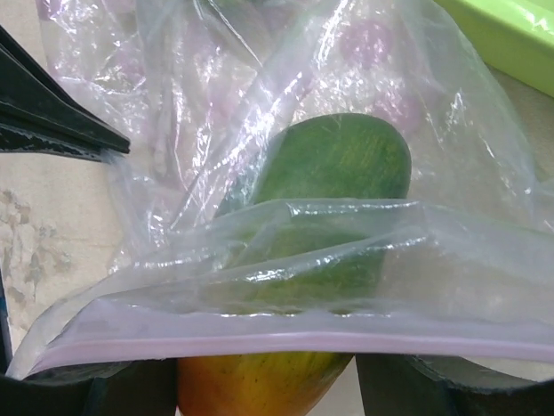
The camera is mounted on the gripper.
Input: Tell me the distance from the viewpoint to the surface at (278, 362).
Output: It's roughly 10.1 centimeters from the lens.
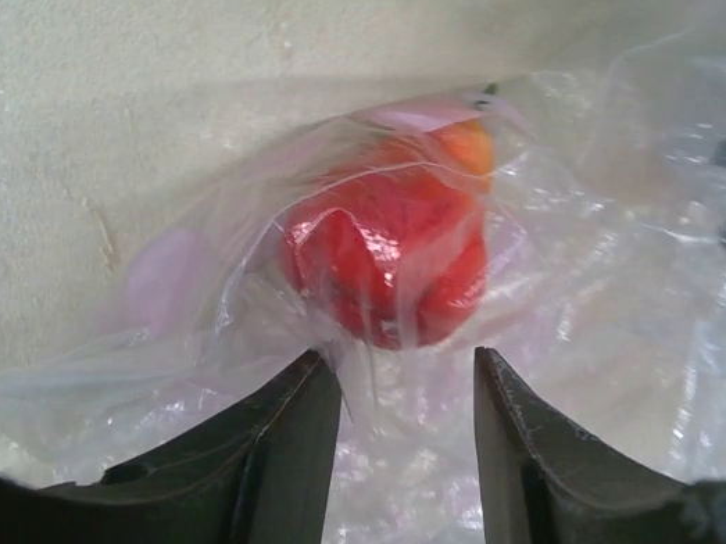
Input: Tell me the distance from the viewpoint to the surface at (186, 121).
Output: It's roughly 18.1 centimeters from the lens.
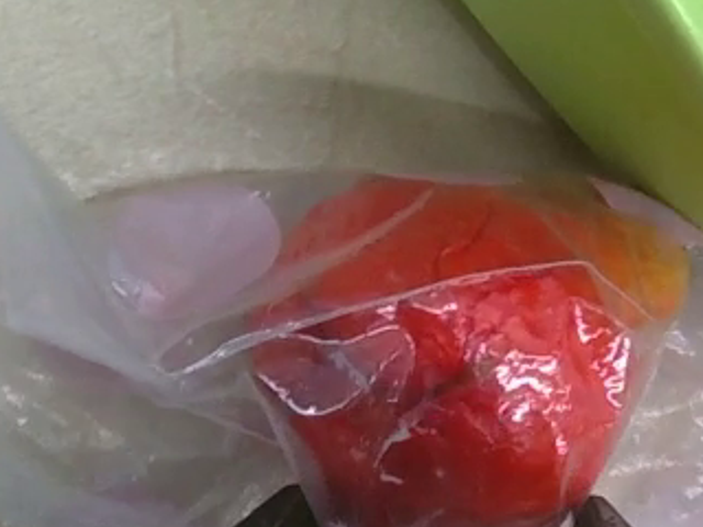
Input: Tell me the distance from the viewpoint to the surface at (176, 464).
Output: It's roughly 16.0 centimeters from the lens.
